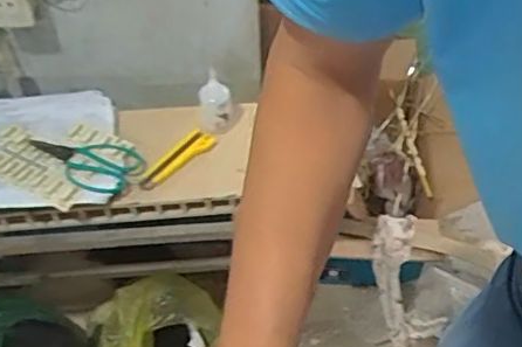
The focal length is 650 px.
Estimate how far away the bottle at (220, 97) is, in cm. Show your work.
Edges: (211, 67), (216, 135)
True span ≈ 10.7 cm
Span in the image = √((216 - 211)² + (135 - 67)²) = 68 px
Depth = focal length · true span / span in the image = 650 · 10.7 / 68 = 102.3 cm
